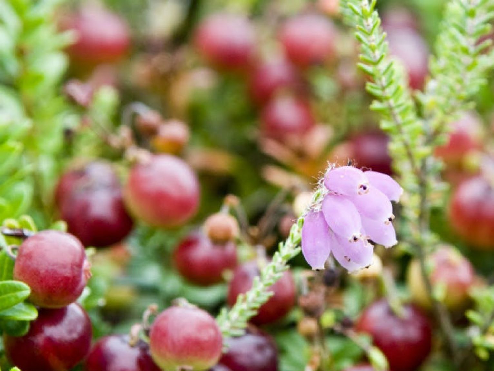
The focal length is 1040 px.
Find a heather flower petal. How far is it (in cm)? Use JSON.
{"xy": [316, 240], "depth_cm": 12.2}
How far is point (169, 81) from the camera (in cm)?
22.7
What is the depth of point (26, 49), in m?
0.19
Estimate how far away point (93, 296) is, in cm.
15.1
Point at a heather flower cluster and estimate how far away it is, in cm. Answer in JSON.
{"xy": [350, 218], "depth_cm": 12.1}
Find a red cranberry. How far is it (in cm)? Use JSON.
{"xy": [488, 209], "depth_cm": 18.2}
